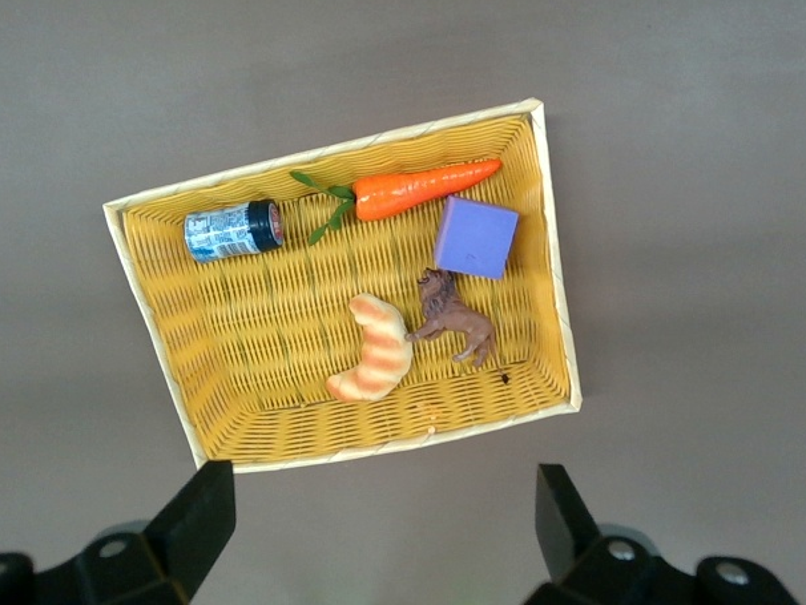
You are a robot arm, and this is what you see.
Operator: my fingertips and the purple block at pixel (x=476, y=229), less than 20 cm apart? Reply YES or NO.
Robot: NO
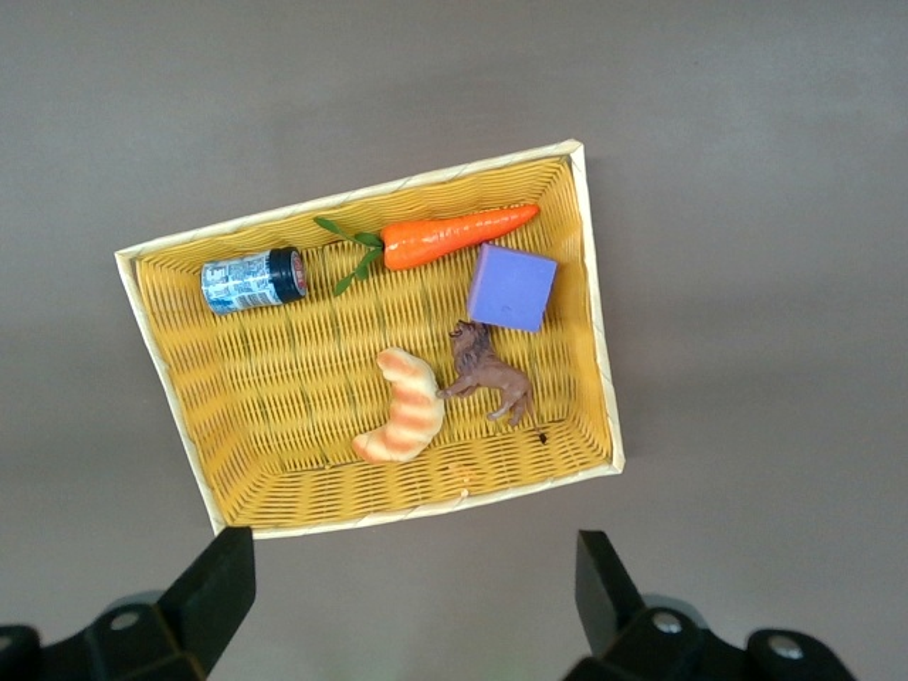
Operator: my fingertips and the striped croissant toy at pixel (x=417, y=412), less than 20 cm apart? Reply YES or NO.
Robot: NO
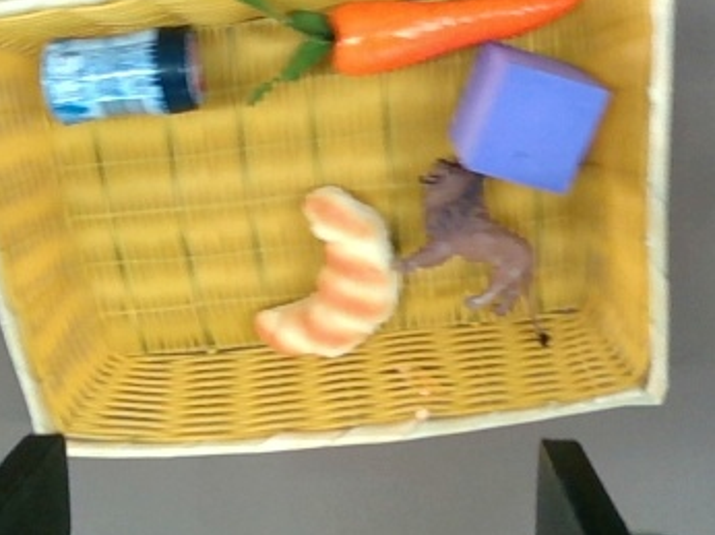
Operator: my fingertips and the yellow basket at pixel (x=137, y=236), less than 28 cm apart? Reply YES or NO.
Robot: NO
